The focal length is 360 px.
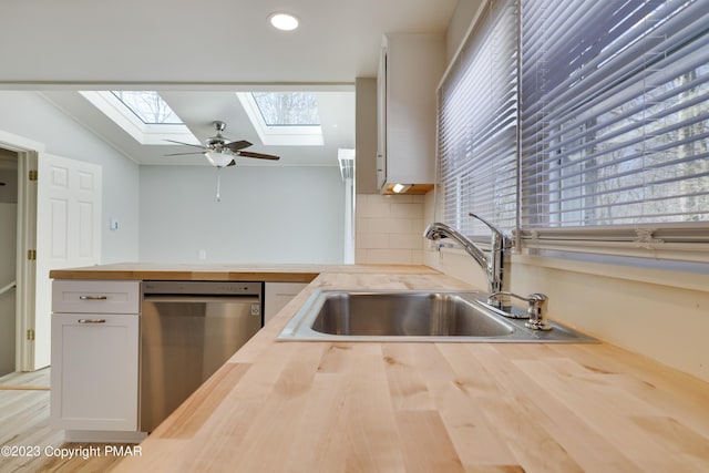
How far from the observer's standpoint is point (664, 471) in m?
0.32

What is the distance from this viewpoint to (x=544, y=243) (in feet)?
3.04

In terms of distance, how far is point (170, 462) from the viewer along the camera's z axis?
1.09 ft

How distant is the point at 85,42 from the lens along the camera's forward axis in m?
2.20

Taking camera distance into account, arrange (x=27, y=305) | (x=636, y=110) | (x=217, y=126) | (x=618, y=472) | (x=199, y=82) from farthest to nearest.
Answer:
(x=217, y=126), (x=27, y=305), (x=199, y=82), (x=636, y=110), (x=618, y=472)

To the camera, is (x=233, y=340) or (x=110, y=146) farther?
(x=110, y=146)

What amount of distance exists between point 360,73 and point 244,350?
2350 millimetres

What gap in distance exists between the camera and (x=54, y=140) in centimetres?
373

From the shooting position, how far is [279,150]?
4.82 m

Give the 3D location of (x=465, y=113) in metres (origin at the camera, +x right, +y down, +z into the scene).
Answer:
(0.49, -0.54, 1.59)

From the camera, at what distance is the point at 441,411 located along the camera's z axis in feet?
1.44

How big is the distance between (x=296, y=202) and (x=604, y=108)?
16.1 ft

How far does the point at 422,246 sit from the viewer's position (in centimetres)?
253

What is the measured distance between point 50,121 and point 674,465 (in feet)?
16.2

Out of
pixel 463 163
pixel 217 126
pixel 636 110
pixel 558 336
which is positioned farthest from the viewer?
pixel 217 126

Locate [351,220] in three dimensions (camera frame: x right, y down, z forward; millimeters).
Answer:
(-39, -218, 5109)

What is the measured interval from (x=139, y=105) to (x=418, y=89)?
386 centimetres

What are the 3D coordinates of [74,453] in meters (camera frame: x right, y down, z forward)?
(-1.46, 1.13, 1.90)

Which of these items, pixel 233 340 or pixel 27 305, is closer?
pixel 233 340

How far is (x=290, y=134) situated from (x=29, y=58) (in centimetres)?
267

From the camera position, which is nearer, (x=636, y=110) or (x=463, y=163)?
(x=636, y=110)

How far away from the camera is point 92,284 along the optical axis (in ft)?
6.26

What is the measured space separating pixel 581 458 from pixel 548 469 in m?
0.04
